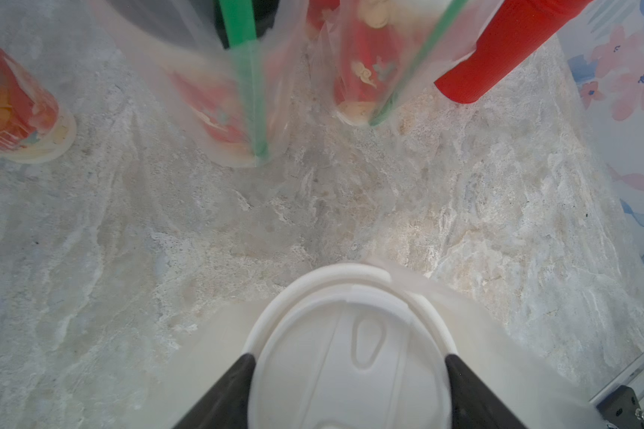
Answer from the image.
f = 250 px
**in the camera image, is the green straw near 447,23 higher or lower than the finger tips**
In the camera image, the green straw near 447,23 appears higher than the finger tips.

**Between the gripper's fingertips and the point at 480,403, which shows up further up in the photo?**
The gripper's fingertips are further up in the photo.

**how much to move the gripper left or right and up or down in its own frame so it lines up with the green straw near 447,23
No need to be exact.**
It's 2 inches to the right and 5 inches up in the gripper's frame.

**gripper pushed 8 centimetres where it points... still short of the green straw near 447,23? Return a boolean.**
True

